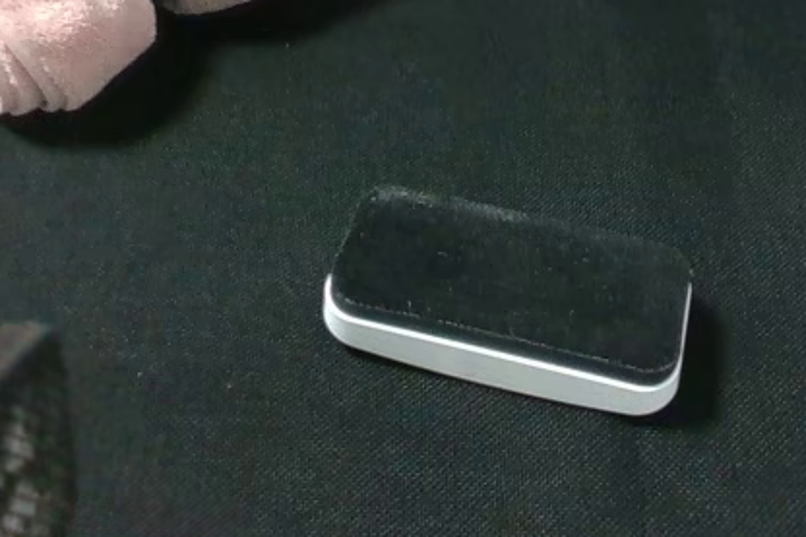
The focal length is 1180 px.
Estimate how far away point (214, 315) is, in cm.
43.4
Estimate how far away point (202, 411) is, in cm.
40.8
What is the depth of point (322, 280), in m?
0.447
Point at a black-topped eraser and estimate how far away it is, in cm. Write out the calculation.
Pixel: (508, 301)
Edge pixels: (336, 262), (684, 339)
Size in pixels = √((684 - 336)² + (339 - 262)²) = 356 px
Actual size ≈ 12.4 cm
Distance = focal length × actual size / size in pixels = 1180 × 12.4 / 356 = 41.1 cm
